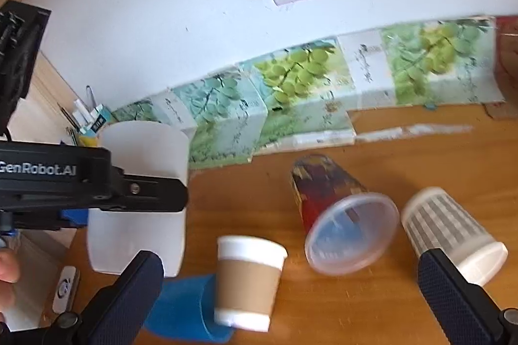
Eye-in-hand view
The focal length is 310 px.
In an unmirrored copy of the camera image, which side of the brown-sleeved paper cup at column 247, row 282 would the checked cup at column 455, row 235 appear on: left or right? right
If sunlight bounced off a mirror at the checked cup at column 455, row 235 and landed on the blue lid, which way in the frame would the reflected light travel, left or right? left
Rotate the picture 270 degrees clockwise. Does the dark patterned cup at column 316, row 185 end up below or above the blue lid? above
